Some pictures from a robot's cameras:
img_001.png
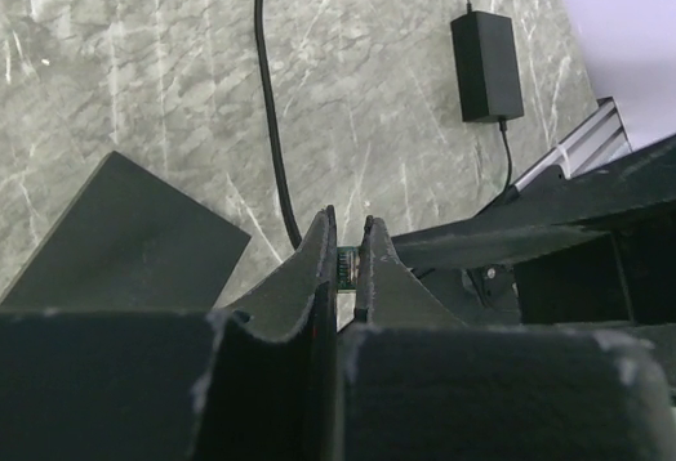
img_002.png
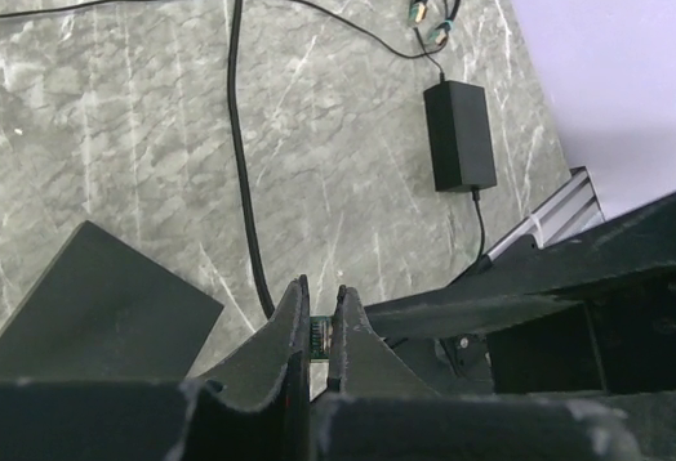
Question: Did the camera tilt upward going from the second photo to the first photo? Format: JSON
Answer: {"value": "no"}

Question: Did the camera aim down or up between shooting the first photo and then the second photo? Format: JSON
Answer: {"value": "up"}

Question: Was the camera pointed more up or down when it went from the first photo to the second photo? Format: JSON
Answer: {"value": "up"}

